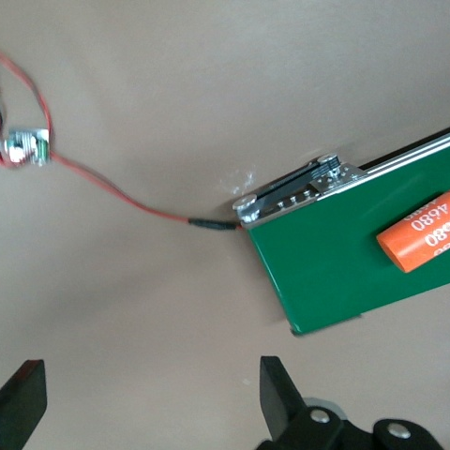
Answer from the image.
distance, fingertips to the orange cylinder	33.3 cm.
